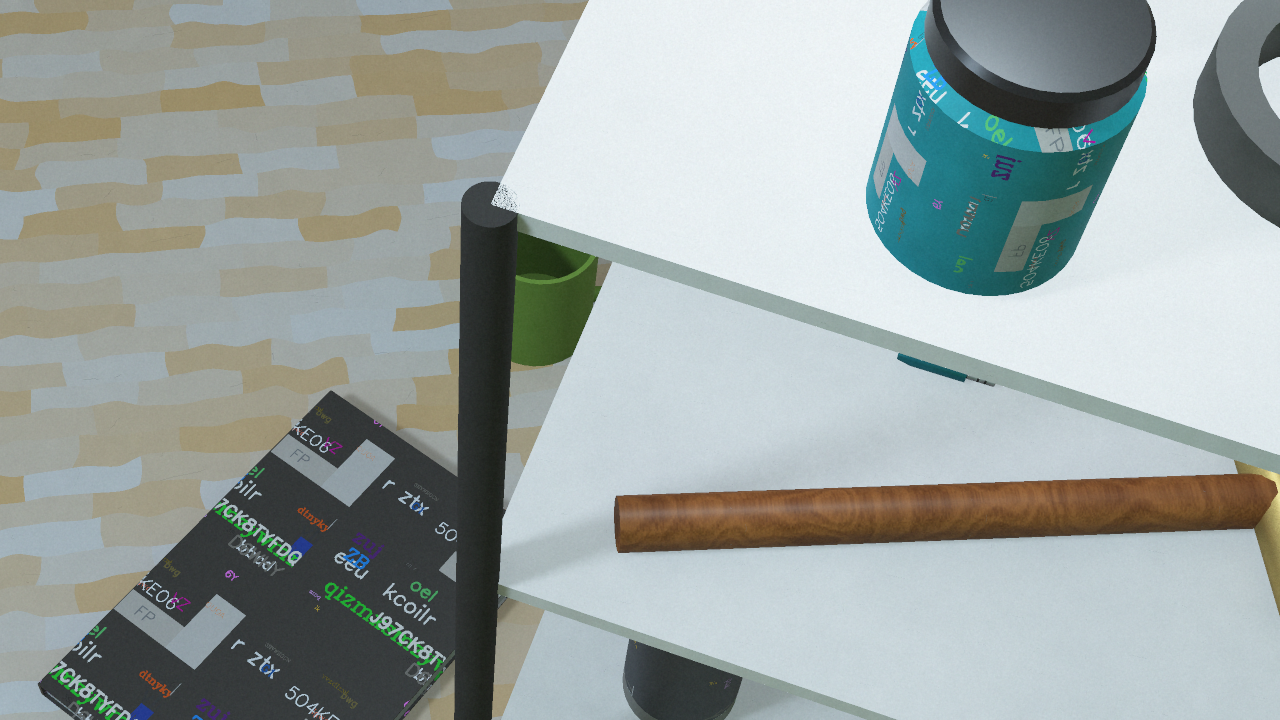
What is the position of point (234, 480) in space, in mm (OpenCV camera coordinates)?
(-243, 72, 1161)

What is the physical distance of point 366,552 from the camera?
1125 millimetres

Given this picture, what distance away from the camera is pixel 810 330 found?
924mm

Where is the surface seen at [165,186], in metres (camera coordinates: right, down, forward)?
(-0.312, -0.114, 1.276)

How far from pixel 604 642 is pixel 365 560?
0.146 m

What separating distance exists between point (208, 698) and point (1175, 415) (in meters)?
0.642

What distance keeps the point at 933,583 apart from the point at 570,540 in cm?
16.1

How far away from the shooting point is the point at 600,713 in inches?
42.85

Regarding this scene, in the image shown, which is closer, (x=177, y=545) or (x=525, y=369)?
(x=177, y=545)

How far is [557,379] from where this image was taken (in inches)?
48.02

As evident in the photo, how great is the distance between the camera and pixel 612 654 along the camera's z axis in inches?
43.66

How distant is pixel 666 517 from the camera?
833 mm

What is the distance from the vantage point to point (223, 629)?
42.97 inches

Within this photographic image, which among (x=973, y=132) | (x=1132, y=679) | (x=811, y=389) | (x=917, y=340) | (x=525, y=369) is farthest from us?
(x=525, y=369)

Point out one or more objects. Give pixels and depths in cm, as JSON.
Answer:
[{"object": "jar", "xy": [1005, 136], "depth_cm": 55.0}]

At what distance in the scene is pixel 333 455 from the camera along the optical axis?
3.802ft

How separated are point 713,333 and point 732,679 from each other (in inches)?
8.67

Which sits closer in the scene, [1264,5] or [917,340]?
[917,340]
